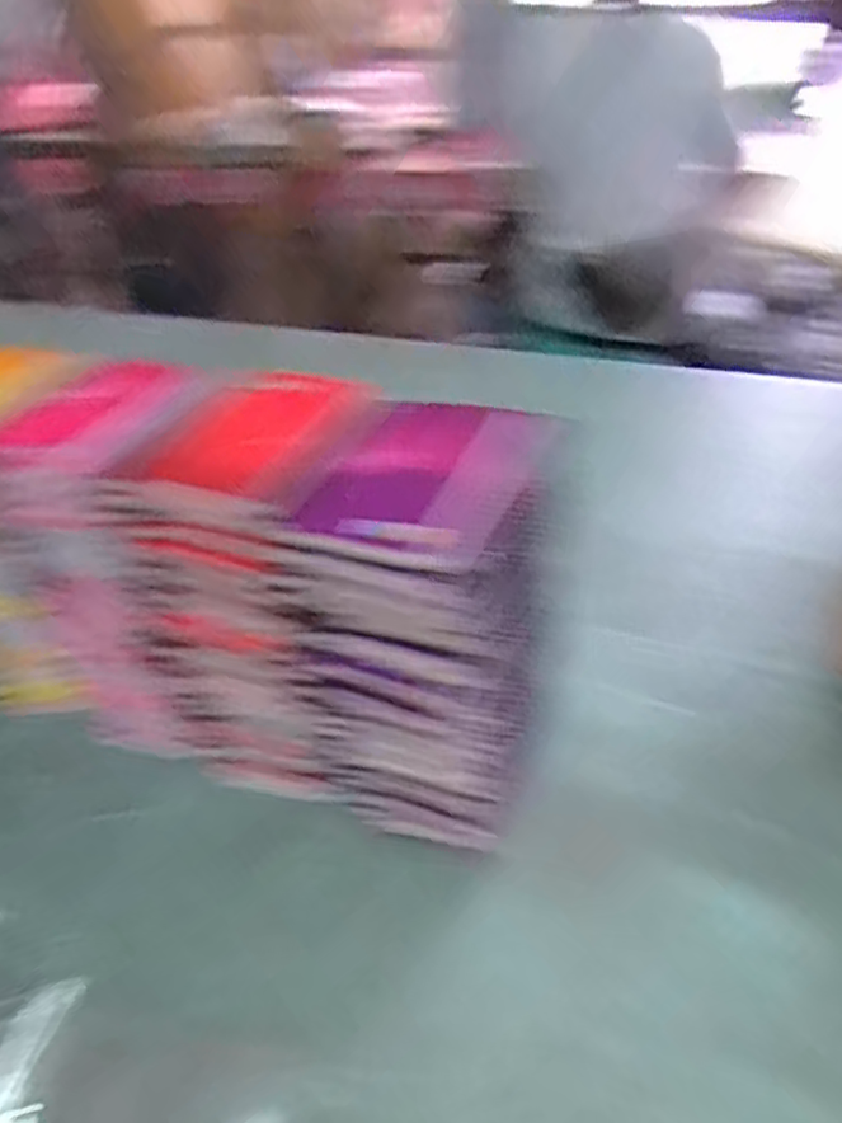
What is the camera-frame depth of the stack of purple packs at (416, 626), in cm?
48.1
